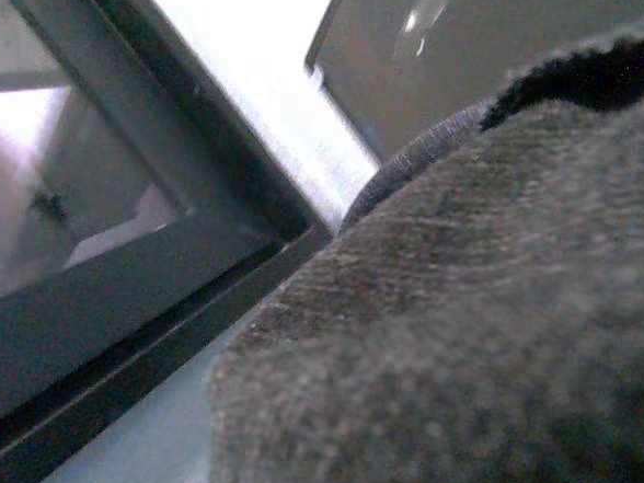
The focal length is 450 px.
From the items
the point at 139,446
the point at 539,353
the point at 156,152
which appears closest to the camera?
the point at 539,353

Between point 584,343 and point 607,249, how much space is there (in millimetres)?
18

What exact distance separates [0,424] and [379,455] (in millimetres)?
235

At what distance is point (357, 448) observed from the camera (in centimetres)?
7.5

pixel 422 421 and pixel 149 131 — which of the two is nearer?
pixel 422 421

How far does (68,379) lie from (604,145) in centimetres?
28.3

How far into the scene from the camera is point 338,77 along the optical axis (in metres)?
0.253

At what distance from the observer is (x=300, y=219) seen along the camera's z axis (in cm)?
42.8

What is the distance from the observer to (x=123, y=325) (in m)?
0.291

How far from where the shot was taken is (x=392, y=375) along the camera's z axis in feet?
0.251

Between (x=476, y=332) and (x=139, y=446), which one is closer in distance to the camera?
(x=476, y=332)

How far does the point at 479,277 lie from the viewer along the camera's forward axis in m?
0.082

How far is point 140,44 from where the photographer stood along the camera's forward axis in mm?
445

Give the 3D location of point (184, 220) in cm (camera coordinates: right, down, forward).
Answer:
(-11.6, -1.8, 37.1)

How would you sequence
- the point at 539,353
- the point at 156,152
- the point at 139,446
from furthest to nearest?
the point at 156,152 → the point at 139,446 → the point at 539,353

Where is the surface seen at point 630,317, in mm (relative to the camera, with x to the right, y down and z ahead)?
(44, 11, 62)

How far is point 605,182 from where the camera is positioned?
0.250ft

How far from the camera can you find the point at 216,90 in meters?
0.443

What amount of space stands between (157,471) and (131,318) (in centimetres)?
9.9

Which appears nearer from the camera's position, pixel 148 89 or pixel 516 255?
pixel 516 255

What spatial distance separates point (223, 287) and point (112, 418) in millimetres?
134

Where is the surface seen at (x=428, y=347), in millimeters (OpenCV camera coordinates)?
(19, 18, 77)

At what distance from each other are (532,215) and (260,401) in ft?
0.210
